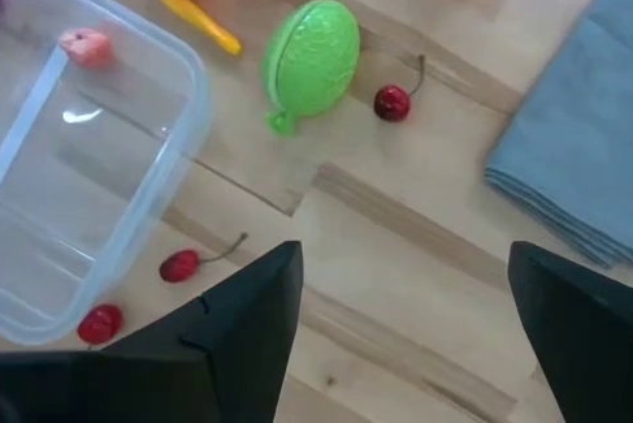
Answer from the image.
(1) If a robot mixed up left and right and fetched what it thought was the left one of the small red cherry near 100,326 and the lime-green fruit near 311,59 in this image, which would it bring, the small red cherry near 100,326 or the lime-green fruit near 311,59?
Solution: the lime-green fruit
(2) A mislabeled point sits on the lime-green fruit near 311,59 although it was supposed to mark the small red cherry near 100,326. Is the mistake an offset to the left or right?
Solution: right
